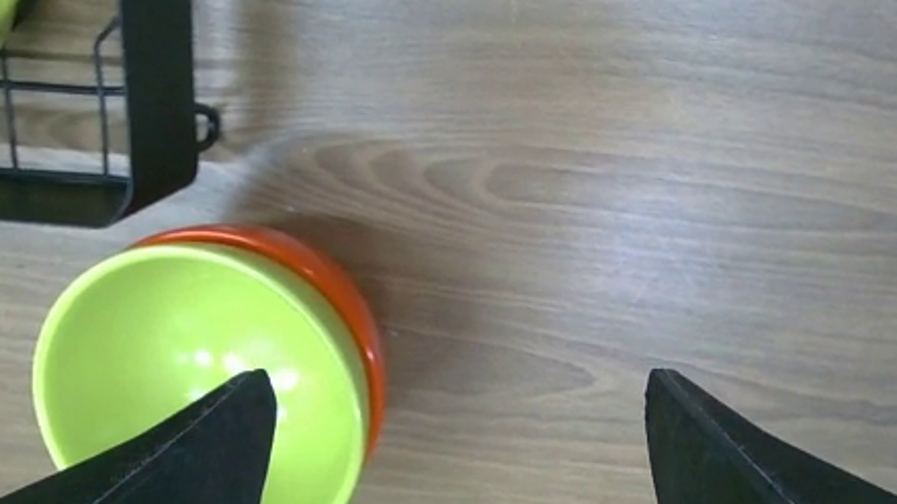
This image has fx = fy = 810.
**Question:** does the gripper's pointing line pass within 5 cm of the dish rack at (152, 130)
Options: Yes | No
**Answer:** No

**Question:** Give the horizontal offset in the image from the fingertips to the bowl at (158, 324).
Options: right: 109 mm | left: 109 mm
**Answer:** left: 109 mm

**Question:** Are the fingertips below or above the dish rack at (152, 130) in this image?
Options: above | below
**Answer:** below

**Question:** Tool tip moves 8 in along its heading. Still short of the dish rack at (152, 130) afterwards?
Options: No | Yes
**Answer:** No

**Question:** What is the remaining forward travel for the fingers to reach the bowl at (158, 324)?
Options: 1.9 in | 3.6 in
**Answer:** 3.6 in

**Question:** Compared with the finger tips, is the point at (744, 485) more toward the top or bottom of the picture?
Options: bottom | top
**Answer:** bottom

